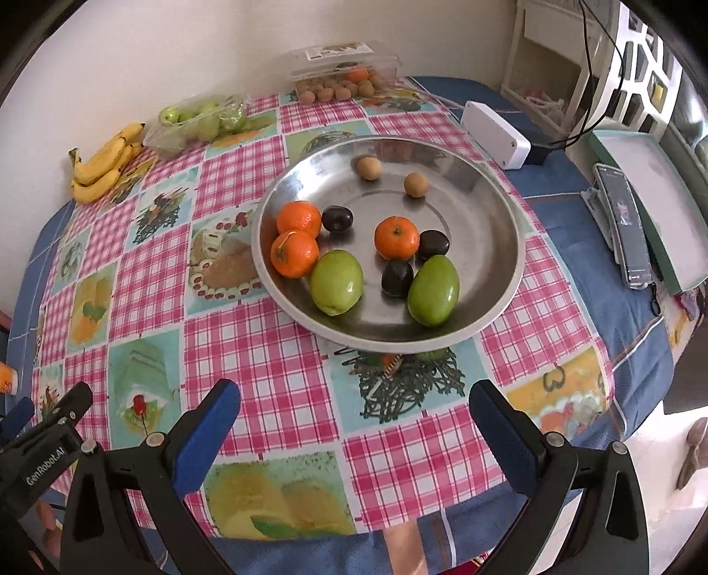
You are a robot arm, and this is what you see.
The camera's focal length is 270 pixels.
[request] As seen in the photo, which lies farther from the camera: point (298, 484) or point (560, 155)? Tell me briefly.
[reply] The farther one is point (560, 155).
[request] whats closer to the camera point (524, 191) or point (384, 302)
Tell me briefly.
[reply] point (384, 302)
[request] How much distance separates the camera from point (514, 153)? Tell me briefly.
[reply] 241 mm, roughly.
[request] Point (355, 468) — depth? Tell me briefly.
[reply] Somewhere near 159 mm.
